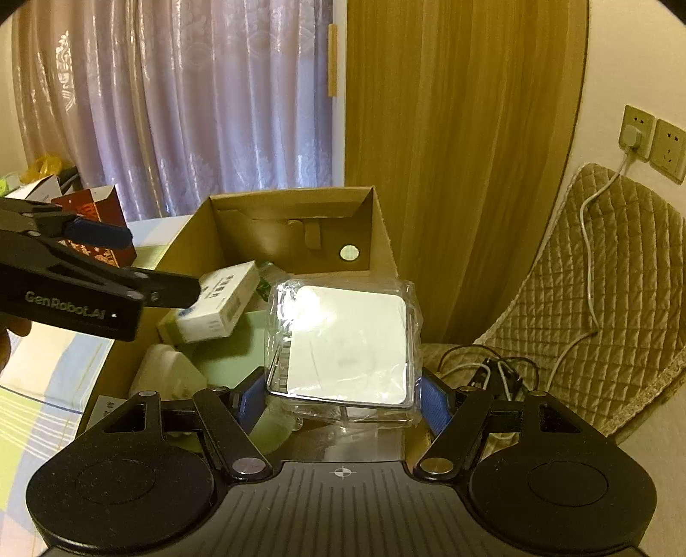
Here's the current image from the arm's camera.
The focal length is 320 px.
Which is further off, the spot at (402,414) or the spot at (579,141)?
The spot at (579,141)
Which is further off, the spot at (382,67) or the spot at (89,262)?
The spot at (382,67)
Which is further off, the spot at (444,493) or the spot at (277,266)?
The spot at (277,266)
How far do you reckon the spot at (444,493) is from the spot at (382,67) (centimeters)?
Approx. 57.0 centimetres
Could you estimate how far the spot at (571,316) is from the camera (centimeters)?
Approx. 49.2 centimetres
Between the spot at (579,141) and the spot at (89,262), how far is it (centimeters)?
Approx. 78.5 centimetres
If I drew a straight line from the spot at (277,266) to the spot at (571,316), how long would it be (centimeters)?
Approx. 53.0 centimetres
